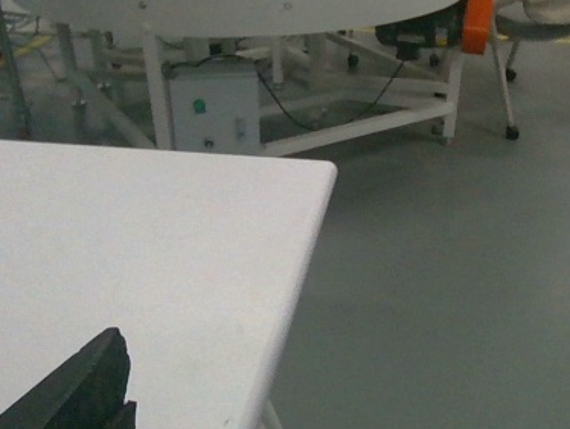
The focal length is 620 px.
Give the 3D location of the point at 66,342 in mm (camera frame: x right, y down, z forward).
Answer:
(-162, 95, 474)

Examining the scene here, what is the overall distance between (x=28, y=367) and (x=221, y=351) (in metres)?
0.137

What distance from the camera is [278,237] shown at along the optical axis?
0.575 m

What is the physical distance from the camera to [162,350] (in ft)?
1.508

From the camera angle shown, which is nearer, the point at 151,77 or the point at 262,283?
the point at 262,283

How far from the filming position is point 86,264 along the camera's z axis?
1.829 ft

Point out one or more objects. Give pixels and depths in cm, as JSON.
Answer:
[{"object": "white table", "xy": [60, 258], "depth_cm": 56.7}]

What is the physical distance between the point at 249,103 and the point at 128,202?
3.909 feet

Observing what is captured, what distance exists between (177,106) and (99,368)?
172.8cm

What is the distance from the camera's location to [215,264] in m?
0.546

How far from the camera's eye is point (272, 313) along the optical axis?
48.7 centimetres

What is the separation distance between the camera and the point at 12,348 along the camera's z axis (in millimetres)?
472

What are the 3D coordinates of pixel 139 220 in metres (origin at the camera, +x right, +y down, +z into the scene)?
(-0.140, 0.006, 0.612)

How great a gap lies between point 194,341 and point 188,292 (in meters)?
0.061

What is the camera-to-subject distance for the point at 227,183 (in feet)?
2.181

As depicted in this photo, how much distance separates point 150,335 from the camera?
475 mm

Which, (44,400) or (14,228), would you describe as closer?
(44,400)

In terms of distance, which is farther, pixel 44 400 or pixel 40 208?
pixel 40 208
